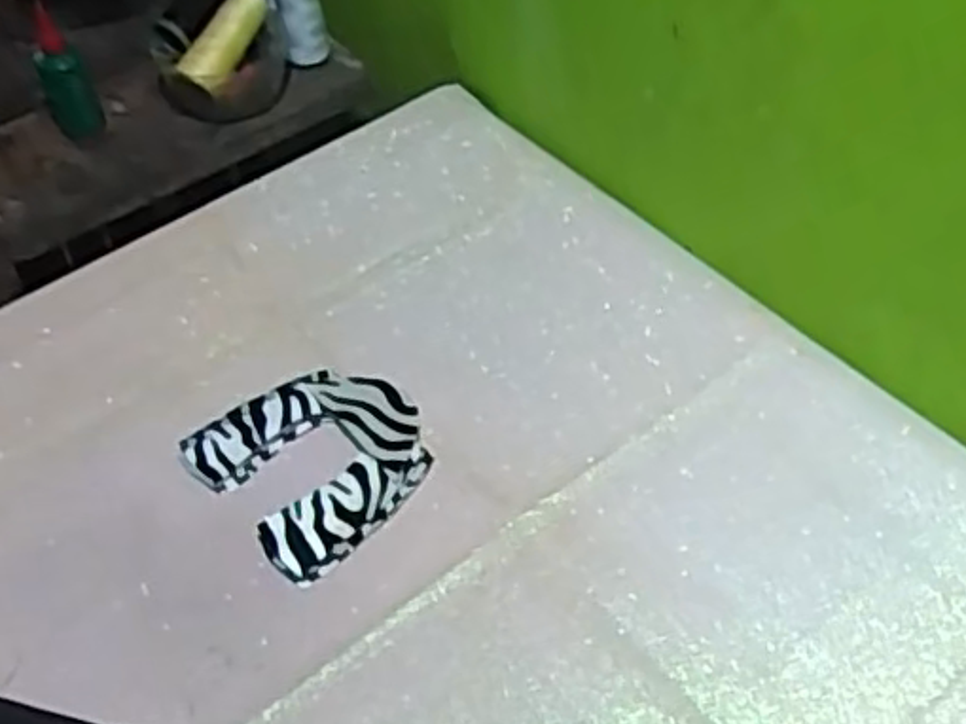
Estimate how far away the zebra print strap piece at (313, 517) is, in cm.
75.0
